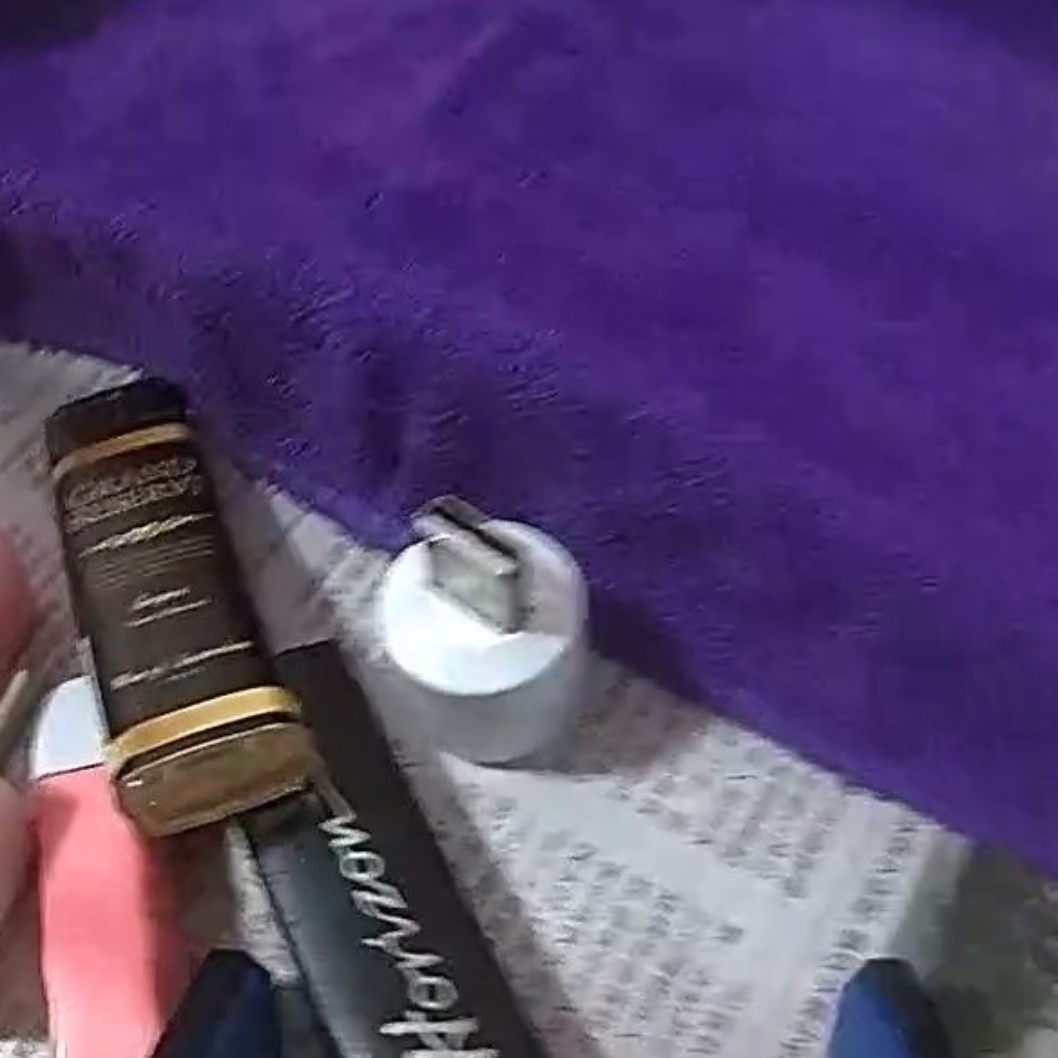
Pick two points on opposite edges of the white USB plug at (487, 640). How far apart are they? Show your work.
Actual size ~ 2.6 cm
Edges: (372, 602), (592, 675)
Apparent size = sqrt((592 - 372)**2 + (675 - 602)**2) = 232 px
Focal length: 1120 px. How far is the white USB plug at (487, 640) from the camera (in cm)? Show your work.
Distance from the camera = focal length * actual size / apparent size = 1120 * 2.6 / 232 = 12.6 cm
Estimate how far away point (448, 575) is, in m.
0.122
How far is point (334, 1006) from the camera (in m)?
0.114
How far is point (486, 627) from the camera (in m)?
0.122
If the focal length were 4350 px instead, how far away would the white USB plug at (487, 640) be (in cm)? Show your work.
Distance from the camera = focal length * actual size / apparent size = 4350 * 2.6 / 232 = 48.8 cm
